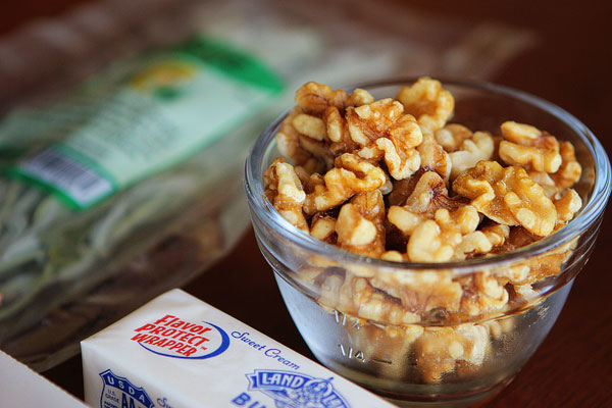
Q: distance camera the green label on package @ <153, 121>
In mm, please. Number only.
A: 441
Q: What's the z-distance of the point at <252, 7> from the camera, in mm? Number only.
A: 555
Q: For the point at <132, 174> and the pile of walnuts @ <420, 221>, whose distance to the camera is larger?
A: point at <132, 174>
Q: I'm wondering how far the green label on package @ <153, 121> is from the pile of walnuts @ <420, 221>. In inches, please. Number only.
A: 7.8
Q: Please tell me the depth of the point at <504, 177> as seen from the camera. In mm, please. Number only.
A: 290
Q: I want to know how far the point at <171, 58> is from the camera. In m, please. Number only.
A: 0.486
